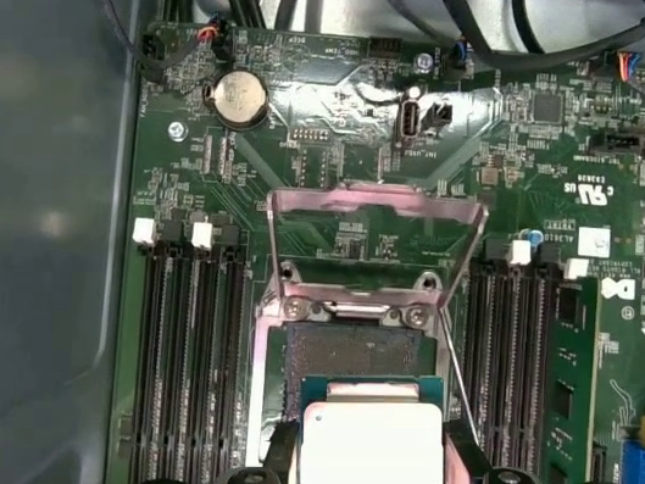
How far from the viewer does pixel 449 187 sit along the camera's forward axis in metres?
0.190

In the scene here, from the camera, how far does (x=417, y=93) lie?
0.587 feet

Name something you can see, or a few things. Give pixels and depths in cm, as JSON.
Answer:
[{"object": "open socket", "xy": [351, 349], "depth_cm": 18.5}, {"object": "cpu", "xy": [370, 459], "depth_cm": 14.4}]

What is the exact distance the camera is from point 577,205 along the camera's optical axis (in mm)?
190

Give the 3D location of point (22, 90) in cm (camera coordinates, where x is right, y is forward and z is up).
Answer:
(-7.7, 12.6, 3.9)

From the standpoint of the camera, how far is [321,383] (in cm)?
14.9

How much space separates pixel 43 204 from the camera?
0.457 feet

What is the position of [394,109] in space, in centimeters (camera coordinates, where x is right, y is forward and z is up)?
(2.9, 19.1, 5.3)

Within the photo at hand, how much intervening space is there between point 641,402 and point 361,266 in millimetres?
126

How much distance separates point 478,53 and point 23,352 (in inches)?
6.83

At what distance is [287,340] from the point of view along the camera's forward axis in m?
0.186

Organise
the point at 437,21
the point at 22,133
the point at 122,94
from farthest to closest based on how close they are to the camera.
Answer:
the point at 437,21
the point at 122,94
the point at 22,133

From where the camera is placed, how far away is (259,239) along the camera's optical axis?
18.9 cm

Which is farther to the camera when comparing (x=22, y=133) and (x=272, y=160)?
(x=272, y=160)

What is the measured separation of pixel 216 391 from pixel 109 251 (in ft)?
0.217

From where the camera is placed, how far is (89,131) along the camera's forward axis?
6.39 inches

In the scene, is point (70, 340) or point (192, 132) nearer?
point (70, 340)

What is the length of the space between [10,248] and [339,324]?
0.108m
